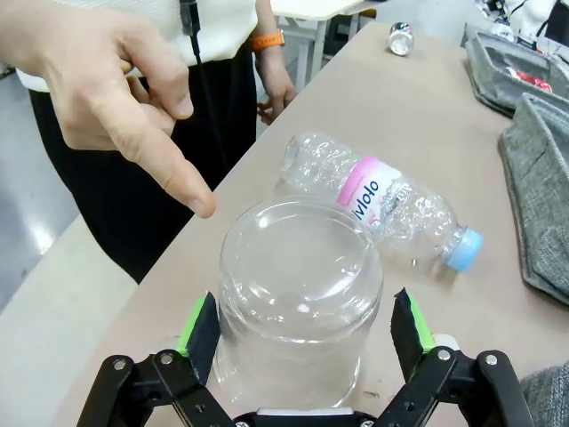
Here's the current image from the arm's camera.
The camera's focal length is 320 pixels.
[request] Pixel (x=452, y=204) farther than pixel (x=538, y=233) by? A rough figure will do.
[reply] Pixel (x=452, y=204) sits 2 inches further back.
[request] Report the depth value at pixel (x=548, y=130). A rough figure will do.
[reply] 10 inches from the camera.
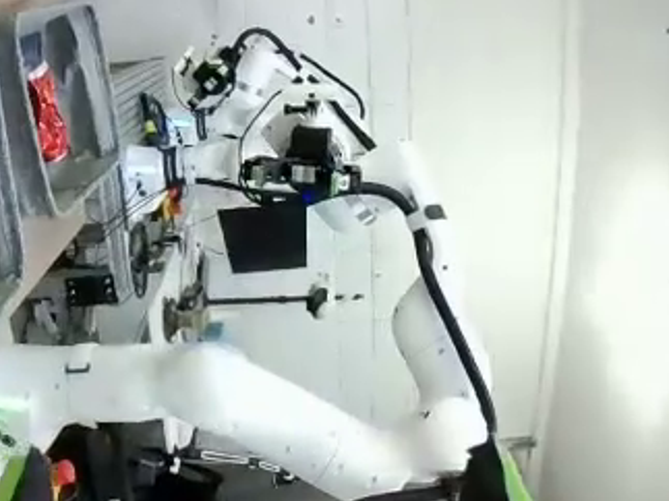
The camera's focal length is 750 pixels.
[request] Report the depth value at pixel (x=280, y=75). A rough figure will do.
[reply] 80 inches from the camera.
